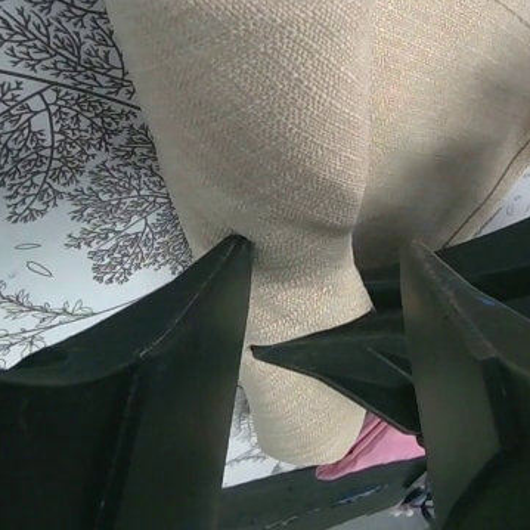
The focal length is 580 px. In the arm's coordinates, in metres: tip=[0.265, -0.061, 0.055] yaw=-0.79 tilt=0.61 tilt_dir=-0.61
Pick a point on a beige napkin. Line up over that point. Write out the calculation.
Beige napkin: pixel (356, 50)
Where the gripper would land: (318, 244)
Error right in the image ≈ 0.008 m
Error up in the image ≈ 0.057 m
Image right, in the arm's axes = (cos(yaw), sin(yaw)) = (cos(-0.79), sin(-0.79)) = (0.704, -0.710)
Image up, in the arm's axes = (-sin(yaw), cos(yaw)) = (0.710, 0.704)
Move = error right × image right + error up × image up = 0.008 × (0.704, -0.710) + 0.057 × (0.710, 0.704) = (0.046, 0.034) m
Goal = tip + move = (0.265, -0.061) + (0.046, 0.034) = (0.311, -0.027) m
Distance to move = √(0.046² + 0.034²) = 0.057 m
Lined up before the move (within 0.02 m)? 0.057 ≥ 0.02, so no
